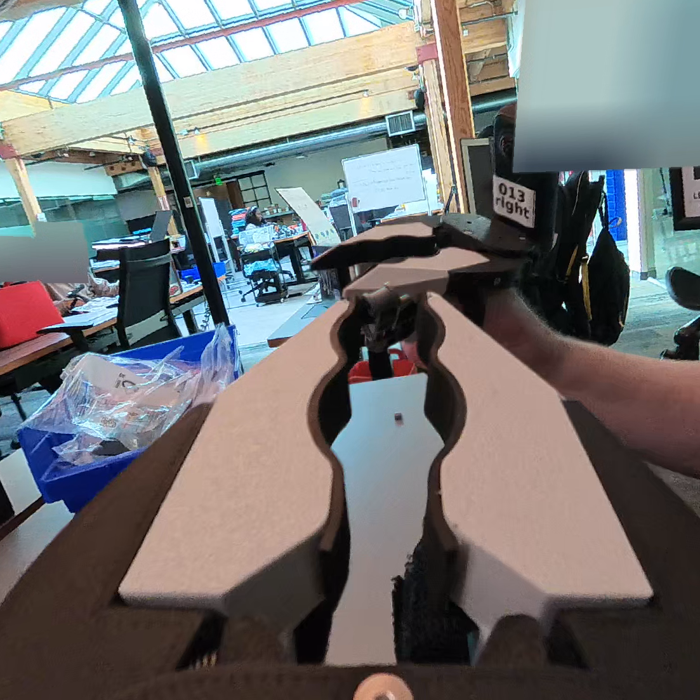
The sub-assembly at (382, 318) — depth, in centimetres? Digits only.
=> 14.5
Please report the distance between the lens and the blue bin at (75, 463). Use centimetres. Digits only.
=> 54.4
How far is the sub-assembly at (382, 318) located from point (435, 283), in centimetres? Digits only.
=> 16.3
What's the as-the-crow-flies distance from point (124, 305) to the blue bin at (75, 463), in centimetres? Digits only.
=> 192.4
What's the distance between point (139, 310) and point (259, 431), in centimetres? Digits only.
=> 256.1
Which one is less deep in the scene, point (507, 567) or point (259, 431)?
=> point (507, 567)
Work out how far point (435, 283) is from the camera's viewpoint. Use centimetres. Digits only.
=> 29.9
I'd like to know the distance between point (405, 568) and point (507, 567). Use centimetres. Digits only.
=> 29.5
